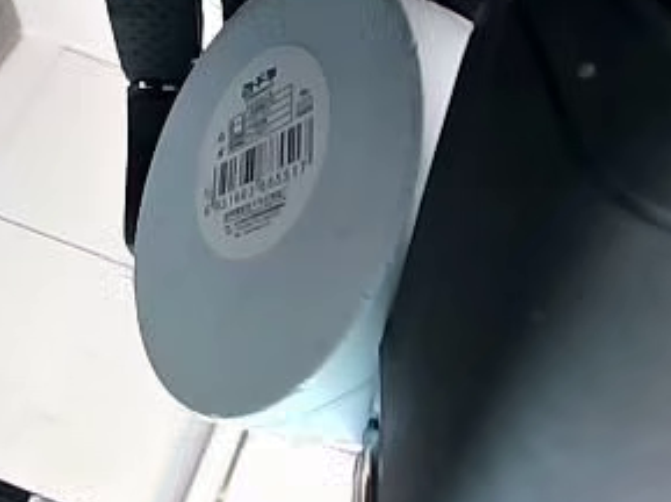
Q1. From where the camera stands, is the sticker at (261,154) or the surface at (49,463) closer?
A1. the sticker at (261,154)

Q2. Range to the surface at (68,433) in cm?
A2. ~121.7 centimeters

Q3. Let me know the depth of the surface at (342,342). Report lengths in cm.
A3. ~7.2 centimeters

